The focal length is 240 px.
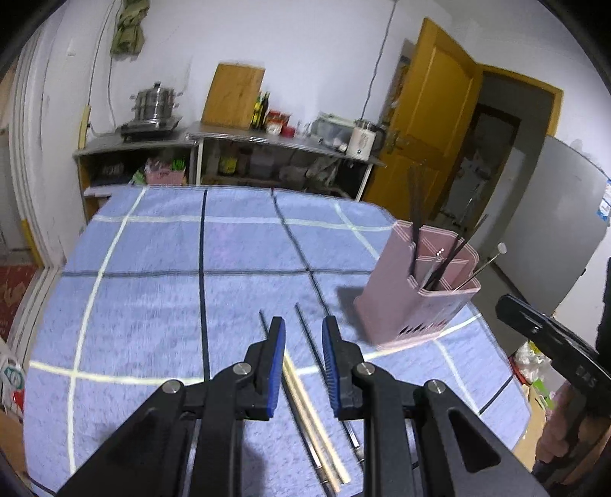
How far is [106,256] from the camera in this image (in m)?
0.272

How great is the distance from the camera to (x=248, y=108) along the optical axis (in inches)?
47.54

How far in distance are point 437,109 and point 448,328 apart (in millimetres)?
1664

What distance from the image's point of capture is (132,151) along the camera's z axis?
3.086 feet

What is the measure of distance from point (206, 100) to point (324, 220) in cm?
130.3

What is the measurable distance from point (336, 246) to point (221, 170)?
1.219 m

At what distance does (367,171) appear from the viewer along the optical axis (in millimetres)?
1350

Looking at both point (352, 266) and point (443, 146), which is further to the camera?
point (443, 146)

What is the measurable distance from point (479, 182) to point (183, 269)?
4.365m

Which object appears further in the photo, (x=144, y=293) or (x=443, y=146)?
(x=443, y=146)

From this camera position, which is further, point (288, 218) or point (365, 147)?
point (365, 147)

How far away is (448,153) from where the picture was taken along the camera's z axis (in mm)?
1514

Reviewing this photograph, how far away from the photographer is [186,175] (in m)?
1.065

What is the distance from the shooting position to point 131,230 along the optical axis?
33.2cm

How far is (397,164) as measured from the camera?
4.798 feet

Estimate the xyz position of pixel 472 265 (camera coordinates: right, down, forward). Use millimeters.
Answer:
(255, 4, 284)

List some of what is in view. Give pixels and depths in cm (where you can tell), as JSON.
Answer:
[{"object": "pink utensil holder", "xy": [416, 301], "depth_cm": 23.2}, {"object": "blue checked tablecloth", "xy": [152, 290], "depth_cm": 26.0}, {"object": "grey fridge", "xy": [553, 229]}]

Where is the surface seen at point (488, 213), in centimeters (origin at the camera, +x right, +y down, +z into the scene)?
(230.0, -61.2, 218.9)
